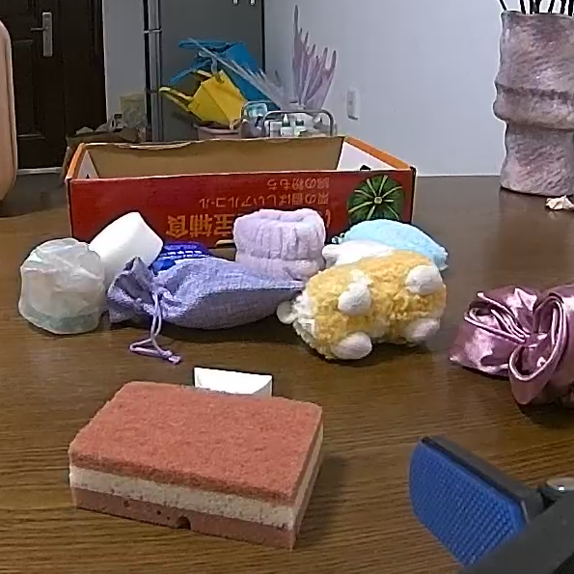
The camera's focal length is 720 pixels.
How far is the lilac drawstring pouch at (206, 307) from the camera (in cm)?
49.8
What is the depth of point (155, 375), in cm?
42.6
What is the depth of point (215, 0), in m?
3.221
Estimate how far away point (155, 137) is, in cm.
349.4
